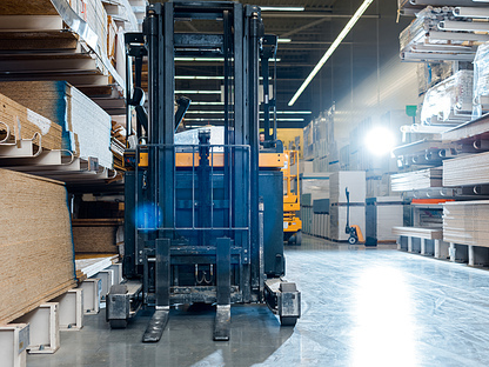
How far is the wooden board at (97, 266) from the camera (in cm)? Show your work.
Opposite edges: (75, 267), (121, 267)
Physical size ≈ 36.9 cm
Apparent size = 121 - 75 = 46 px
Focal length ≈ 570 px
Depth = focal length · physical size / apparent size = 570 · 36.9 / 46 = 457.2 cm
